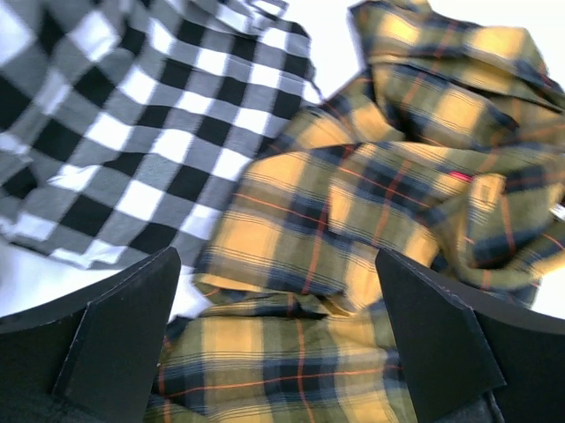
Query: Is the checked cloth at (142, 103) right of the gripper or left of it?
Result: My answer: left.
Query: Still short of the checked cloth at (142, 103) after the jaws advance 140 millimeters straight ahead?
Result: yes
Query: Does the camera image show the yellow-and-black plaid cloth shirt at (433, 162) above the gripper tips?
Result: Yes.
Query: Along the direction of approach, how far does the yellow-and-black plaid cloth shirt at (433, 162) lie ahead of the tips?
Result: Approximately 21.5 centimeters.
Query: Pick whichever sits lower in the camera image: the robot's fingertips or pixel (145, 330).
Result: Pixel (145, 330) is lower in the camera image.
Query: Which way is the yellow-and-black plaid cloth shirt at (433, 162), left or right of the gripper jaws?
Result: Hmm, right.
